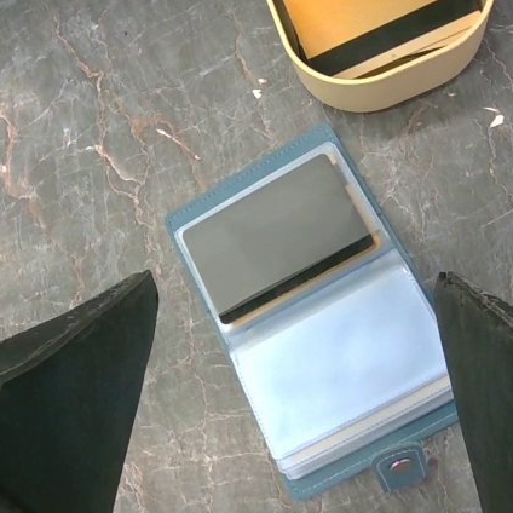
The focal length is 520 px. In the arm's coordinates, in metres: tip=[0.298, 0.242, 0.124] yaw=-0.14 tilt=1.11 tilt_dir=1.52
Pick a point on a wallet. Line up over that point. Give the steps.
Wallet: pixel (315, 298)
Spot straight below the gripper: (334, 306)
Error right in the picture ≈ -0.009 m
Error up in the picture ≈ 0.005 m
Picture right, in the arm's axes = (cos(yaw), sin(yaw)) = (cos(-0.14), sin(-0.14)) = (0.990, -0.140)
Picture up, in the arm's axes = (-sin(yaw), cos(yaw)) = (0.140, 0.990)
Move = error right · picture right + error up · picture up = -0.009 · (0.990, -0.140) + 0.005 · (0.140, 0.990) = (-0.008, 0.006) m
Goal = tip + move = (0.298, 0.242) + (-0.008, 0.006) = (0.290, 0.248) m
Length of the move = √((-0.008)² + 0.006²) = 0.010 m
Lined up already (within 0.02 m)? 0.010 < 0.02, so yes
